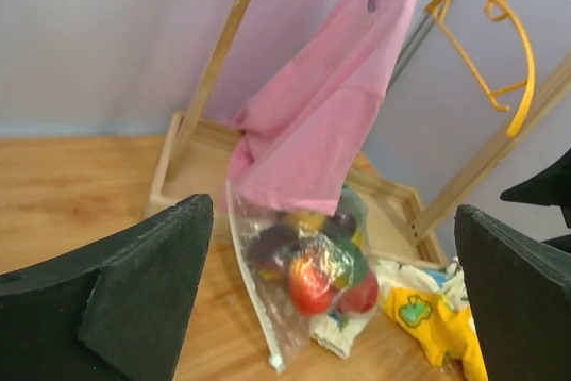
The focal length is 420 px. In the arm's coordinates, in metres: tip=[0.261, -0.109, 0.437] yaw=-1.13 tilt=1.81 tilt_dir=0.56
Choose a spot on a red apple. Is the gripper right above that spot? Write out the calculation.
Red apple: pixel (311, 292)
Where the gripper would land: below the image
Offset right in the image ≈ 0.149 m
Offset up in the image ≈ 0.243 m
Image right, in the arm's axes = (cos(yaw), sin(yaw)) = (cos(-1.13), sin(-1.13)) = (0.427, -0.904)
Image up, in the arm's axes = (-sin(yaw), cos(yaw)) = (0.904, 0.427)
Move = offset right * image right + offset up * image up = 0.149 * (0.427, -0.904) + 0.243 * (0.904, 0.427) = (0.283, -0.031) m
Target = tip + move = (0.261, -0.109) + (0.283, -0.031) = (0.544, -0.140) m
Length of the move = sqrt(0.283^2 + (-0.031)^2) = 0.285 m
Lined up (within 0.02 m)? 0.285 >= 0.02, so no
